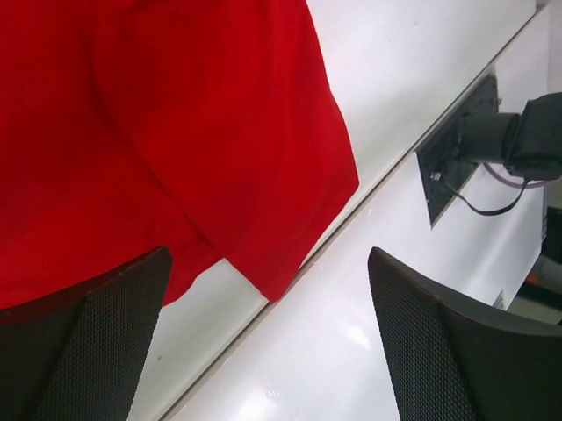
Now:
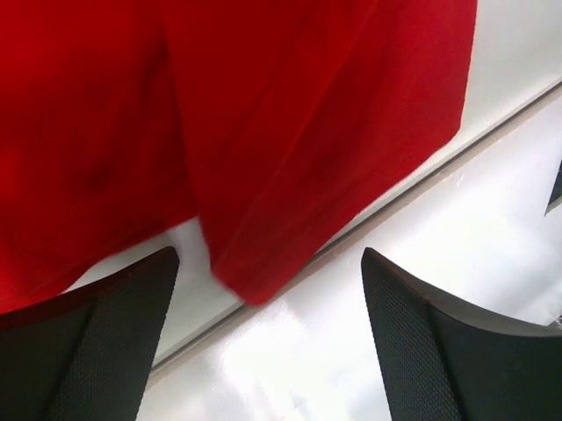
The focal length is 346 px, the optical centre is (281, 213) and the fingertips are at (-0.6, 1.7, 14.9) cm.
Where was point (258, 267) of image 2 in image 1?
[274, 274]
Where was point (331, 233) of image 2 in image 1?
[308, 250]
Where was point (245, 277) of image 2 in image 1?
[268, 282]
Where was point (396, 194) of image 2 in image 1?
[338, 224]
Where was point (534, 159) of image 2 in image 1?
[408, 195]
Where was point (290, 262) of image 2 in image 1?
[291, 269]
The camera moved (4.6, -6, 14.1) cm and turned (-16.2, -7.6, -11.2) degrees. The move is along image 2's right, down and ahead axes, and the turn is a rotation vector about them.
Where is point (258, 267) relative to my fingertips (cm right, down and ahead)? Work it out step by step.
Match in image 1: (274, 274)
Lens distortion: small
With the camera's turn undone = (274, 274) rotated by (16.2, 7.6, 11.2) degrees = (318, 178)
Disparity in y = 178 - 267 = -89 px
Pixels from centre = 178 - 213 = -35 px
Depth = (focal length * move down - pixels from centre * move ahead) / disparity = (346 * (-6) - (-35) * 14.1) / (-89) = (-2076 - (-493.5)) / (-89) = -1582.5 / (-89) = 17.8 cm
Right of the camera = (x - centre x) * depth / focal length = (258 - 281) * 17.8 / 346 = -1.2 cm
Down from the camera = (y - centre y) * depth / focal length = (267 - 213) * 17.8 / 346 = 2.8 cm
From the fingertips = (right, down, depth) - fingertips = (-1.2, 2.8, 17.8) - (-0.6, 1.7, 14.9) = (-0.6, 1.1, 2.9) cm
Between the fingers? no
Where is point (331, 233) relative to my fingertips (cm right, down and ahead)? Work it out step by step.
Match in image 1: (308, 250)
Lens distortion: small
With the camera's turn undone = (308, 250) rotated by (16.2, 7.6, 11.2) degrees = (357, 161)
Disparity in y = 161 - 233 = -72 px
Pixels from centre = 161 - 213 = -52 px
Depth = (focal length * move down - pixels from centre * move ahead) / disparity = (346 * (-6) - (-52) * 14.1) / (-72) = (-2076 - (-733.2)) / (-72) = -1342.8 / (-72) = 18.6 cm
Right of the camera = (x - centre x) * depth / focal length = (331 - 281) * 18.6 / 346 = 2.7 cm
Down from the camera = (y - centre y) * depth / focal length = (233 - 213) * 18.6 / 346 = 1.1 cm
From the fingertips = (right, down, depth) - fingertips = (2.7, 1.1, 18.6) - (-0.6, 1.7, 14.9) = (3.3, -0.6, 3.7) cm
Between the fingers? no
